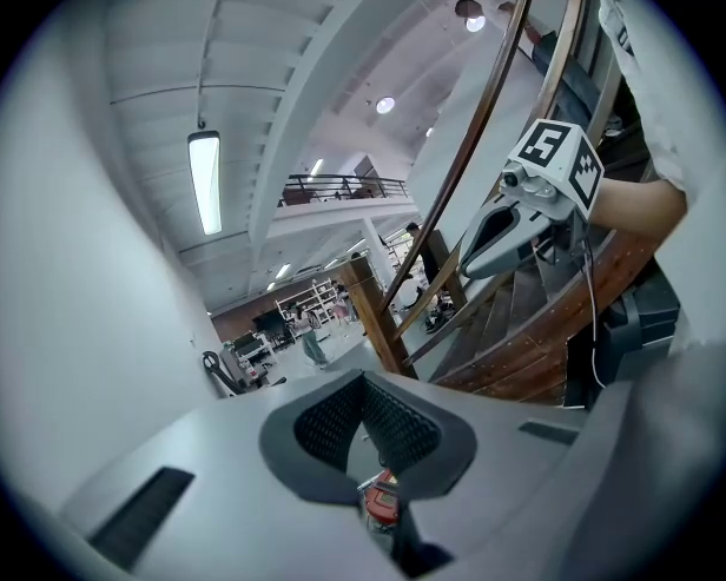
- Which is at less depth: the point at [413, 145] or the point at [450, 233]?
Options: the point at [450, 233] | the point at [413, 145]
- the point at [450, 233]
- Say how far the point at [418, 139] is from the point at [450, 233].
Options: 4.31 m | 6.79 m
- 6.79 m
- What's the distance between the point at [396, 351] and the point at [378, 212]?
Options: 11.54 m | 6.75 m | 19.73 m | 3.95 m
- 3.95 m
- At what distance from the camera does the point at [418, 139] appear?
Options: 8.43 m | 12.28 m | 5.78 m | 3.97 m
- 5.78 m
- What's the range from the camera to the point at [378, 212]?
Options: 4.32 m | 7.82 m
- 4.32 m
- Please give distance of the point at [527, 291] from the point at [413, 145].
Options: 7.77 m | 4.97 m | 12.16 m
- 7.77 m
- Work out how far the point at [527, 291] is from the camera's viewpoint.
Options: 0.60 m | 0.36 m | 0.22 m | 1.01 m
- 1.01 m
